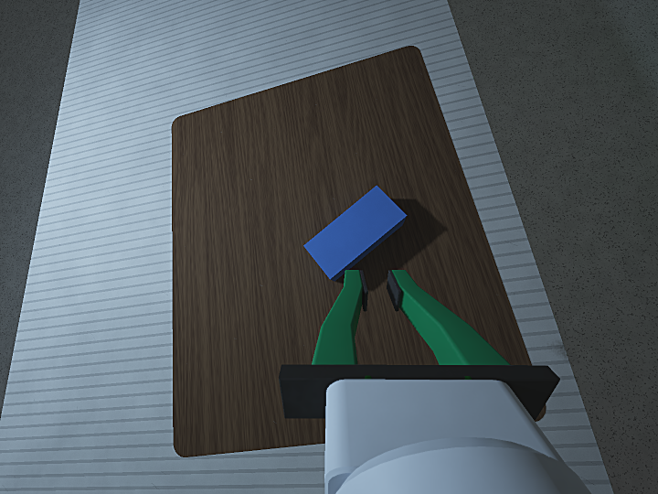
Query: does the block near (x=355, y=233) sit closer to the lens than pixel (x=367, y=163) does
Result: yep
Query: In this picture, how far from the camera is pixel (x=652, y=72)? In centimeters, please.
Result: about 98.1 centimeters
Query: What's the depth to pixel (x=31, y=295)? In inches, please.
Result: about 14.2 inches
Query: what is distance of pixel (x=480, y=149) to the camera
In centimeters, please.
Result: about 29.1 centimeters
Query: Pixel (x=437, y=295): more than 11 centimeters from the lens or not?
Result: yep
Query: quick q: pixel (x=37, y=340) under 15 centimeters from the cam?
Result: nope
